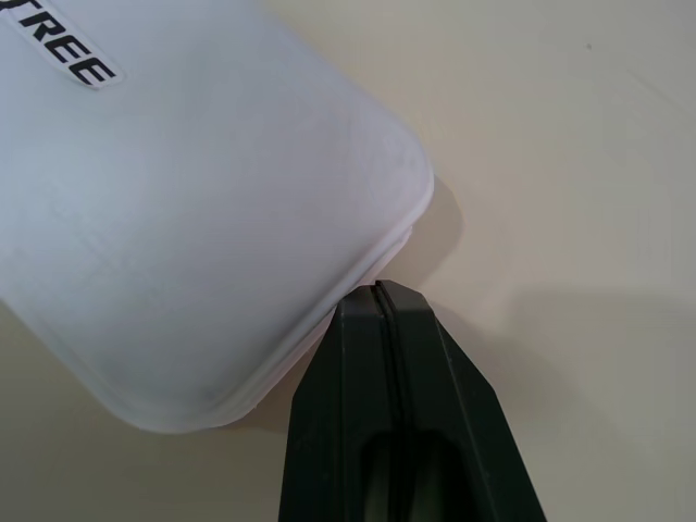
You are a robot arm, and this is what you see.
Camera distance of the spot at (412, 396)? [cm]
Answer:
5.9
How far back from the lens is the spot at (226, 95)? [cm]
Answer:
9.6
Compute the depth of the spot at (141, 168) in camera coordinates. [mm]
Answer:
87
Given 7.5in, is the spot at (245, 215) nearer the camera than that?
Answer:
yes
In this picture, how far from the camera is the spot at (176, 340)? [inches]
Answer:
3.0
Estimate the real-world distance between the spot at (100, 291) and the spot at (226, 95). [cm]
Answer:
5.0
